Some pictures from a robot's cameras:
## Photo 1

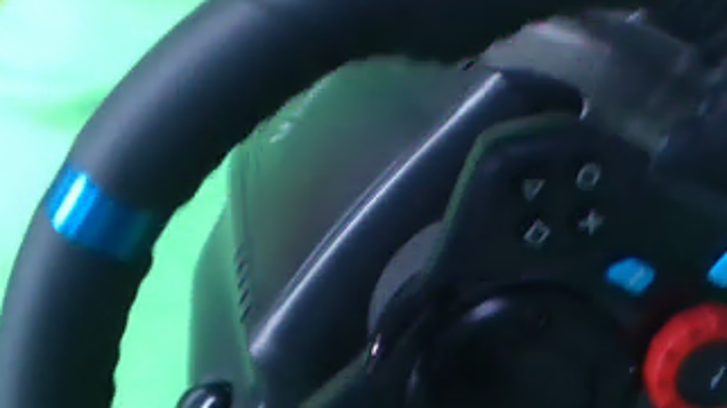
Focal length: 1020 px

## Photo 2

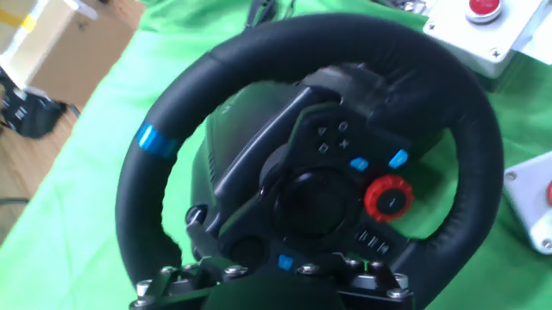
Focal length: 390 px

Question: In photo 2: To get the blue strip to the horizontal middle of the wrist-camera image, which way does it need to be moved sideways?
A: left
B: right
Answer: B

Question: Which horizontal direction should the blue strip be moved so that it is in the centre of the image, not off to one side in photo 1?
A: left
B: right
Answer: B

